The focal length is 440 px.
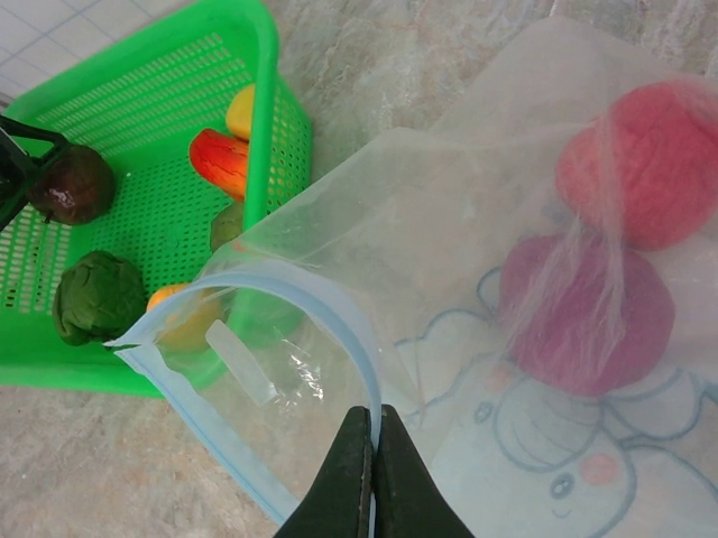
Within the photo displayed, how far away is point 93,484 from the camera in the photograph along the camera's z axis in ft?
1.32

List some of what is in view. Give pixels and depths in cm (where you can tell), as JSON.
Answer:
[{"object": "zip-top bag", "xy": [448, 248], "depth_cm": 29.3}, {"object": "zipper", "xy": [337, 319]}]

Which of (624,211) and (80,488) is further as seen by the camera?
(80,488)

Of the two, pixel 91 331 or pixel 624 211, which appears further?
pixel 91 331

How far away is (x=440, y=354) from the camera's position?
27.6 cm

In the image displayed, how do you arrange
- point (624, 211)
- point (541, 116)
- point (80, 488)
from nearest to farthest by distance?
point (624, 211), point (541, 116), point (80, 488)

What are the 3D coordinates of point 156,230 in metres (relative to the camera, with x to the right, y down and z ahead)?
(-0.201, -0.038, 0.425)

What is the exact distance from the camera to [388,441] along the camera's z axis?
7.5 centimetres

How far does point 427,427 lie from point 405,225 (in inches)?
5.22

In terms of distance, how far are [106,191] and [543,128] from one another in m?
0.42

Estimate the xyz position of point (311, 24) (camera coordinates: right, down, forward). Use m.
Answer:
(-0.046, -0.219, 0.389)

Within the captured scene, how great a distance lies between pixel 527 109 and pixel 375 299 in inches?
6.23

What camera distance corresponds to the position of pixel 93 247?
47.1cm

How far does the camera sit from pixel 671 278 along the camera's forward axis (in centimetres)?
23.0

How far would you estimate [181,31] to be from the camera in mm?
312

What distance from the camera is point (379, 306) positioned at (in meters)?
0.29

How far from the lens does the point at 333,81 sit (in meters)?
0.36

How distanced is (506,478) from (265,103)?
0.25m
